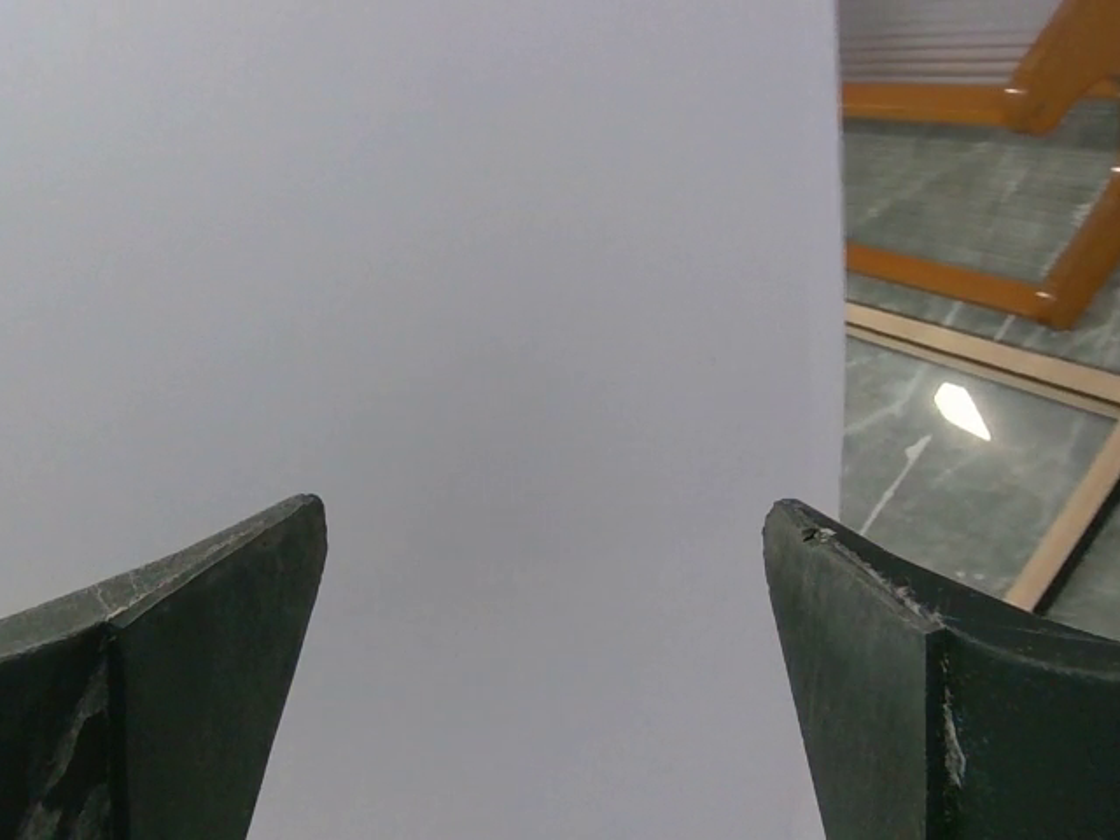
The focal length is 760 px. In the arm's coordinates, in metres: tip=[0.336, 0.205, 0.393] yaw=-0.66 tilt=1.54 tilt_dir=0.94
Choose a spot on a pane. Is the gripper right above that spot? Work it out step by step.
Pane: at (970, 454)
Where the gripper would land: (1067, 810)
Error right in the image ≈ 0.018 m (as if seen from straight overhead; perspective puts the point's pixel left of the landing spot)
Error up in the image ≈ 0.205 m
Image right, in the arm's axes = (cos(yaw), sin(yaw)) = (cos(-0.66), sin(-0.66)) = (0.790, -0.613)
Image up, in the arm's axes = (-sin(yaw), cos(yaw)) = (0.613, 0.790)
Move = error right × image right + error up × image up = 0.018 × (0.790, -0.613) + 0.205 × (0.613, 0.790) = (0.140, 0.151) m
New position = tip + move = (0.336, 0.205) + (0.140, 0.151) = (0.476, 0.356) m
Length of the move = √(0.140² + 0.151²) = 0.206 m
Lined up (within 0.02 m)? 0.206 ≥ 0.02, so no
